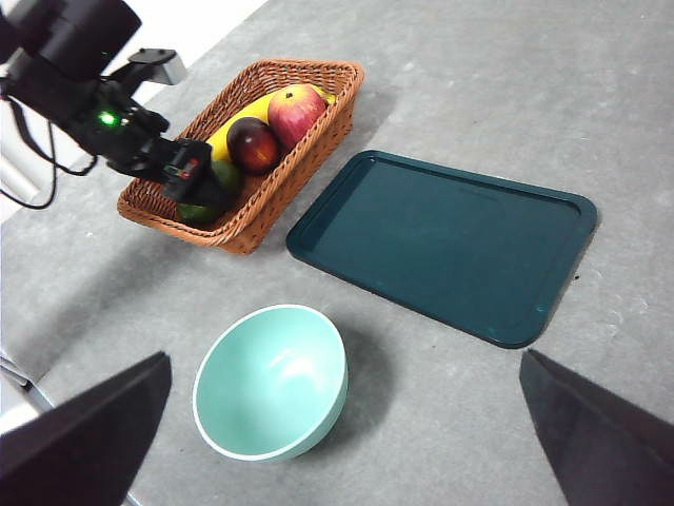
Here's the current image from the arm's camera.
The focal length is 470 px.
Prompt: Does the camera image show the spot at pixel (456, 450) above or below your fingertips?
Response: In the camera image, the spot at pixel (456, 450) is below the fingertips.

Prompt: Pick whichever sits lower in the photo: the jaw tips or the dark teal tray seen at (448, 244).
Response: In the photo, the jaw tips appear lower than the dark teal tray seen at (448, 244).

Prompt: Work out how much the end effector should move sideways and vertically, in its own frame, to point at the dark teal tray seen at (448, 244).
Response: Move the gripper 9.5 cm right and 8.1 cm down.

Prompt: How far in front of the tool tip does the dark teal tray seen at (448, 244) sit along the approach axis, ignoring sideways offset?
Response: 30.9 cm in the pointing direction.

